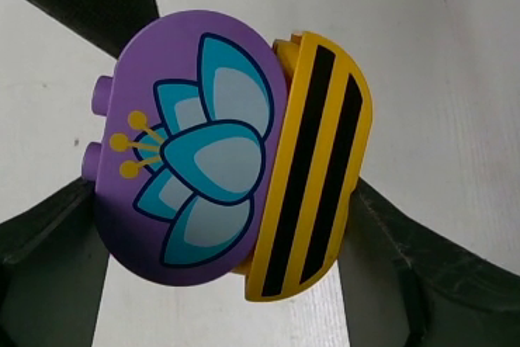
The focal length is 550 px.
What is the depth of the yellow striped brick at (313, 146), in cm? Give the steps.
Real size ≈ 6.0 cm
Edges: (289, 297), (330, 41)
Apparent size = √((330 − 289)² + (297 − 41)²) = 259 px
Depth = focal length × real size / apparent size = 550 × 6.0 / 259 = 12.7 cm
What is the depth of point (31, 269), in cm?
9.2
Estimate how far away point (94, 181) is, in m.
0.129
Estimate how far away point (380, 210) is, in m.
0.113
